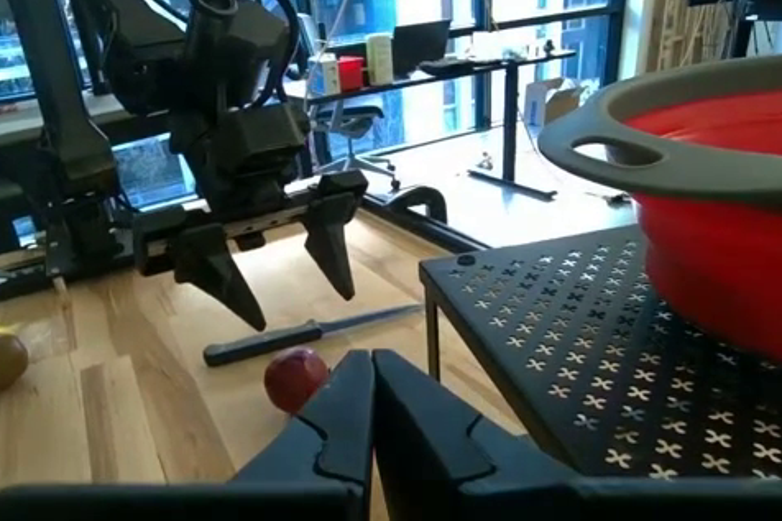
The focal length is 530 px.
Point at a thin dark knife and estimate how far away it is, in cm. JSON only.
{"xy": [308, 332], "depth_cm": 48.1}
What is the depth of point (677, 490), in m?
0.035
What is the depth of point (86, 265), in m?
0.661
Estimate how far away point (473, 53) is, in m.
2.851
